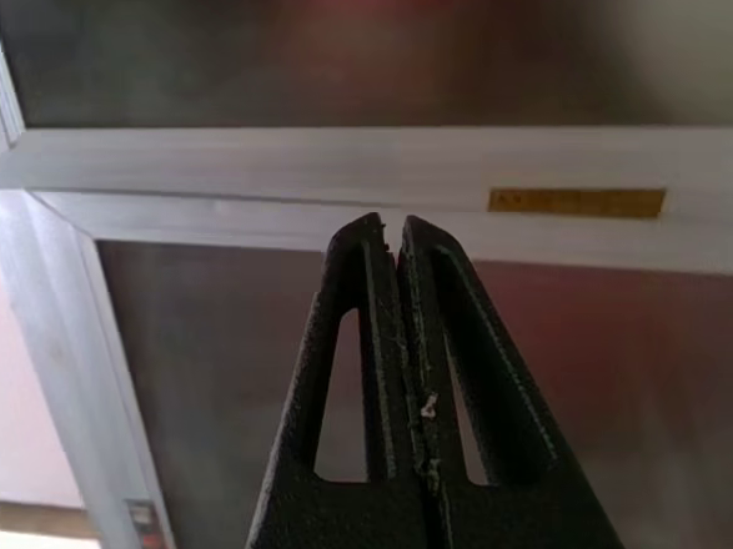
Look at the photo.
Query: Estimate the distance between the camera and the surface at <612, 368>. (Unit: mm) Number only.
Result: 514
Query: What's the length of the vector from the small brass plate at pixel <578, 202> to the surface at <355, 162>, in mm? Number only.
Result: 118
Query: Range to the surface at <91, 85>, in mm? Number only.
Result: 411
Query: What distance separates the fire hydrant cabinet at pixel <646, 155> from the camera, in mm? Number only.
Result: 406
